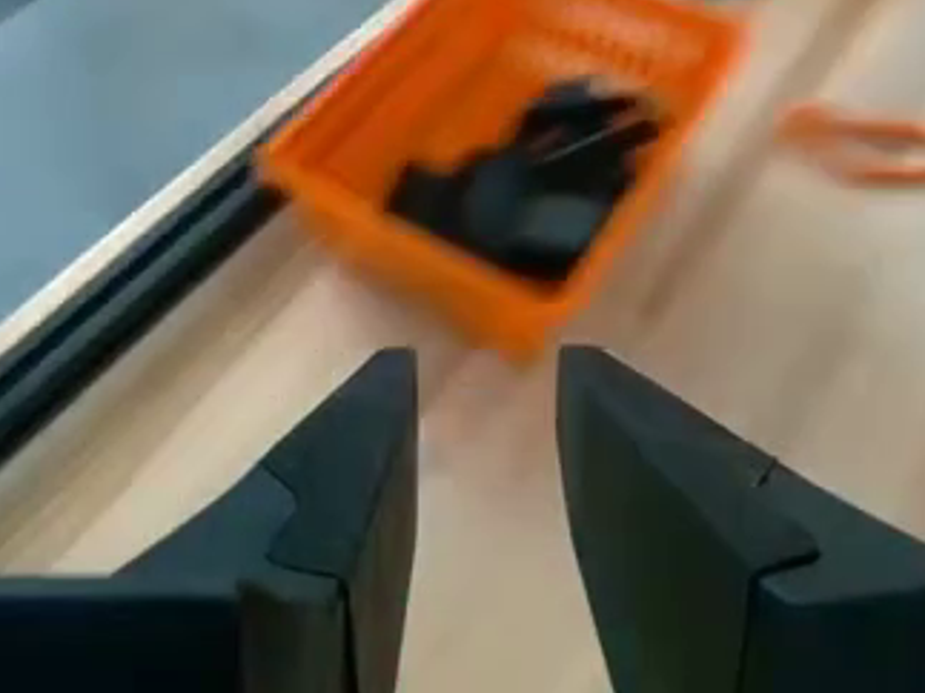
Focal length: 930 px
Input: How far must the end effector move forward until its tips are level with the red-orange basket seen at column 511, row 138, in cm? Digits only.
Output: 22.7
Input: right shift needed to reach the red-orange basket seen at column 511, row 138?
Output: Yes.
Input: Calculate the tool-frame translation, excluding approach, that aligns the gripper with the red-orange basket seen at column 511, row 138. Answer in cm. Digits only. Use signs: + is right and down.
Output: 2.4, 2.7
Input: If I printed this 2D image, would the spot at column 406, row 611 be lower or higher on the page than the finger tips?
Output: Lower.
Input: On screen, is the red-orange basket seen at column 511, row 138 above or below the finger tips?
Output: Above.
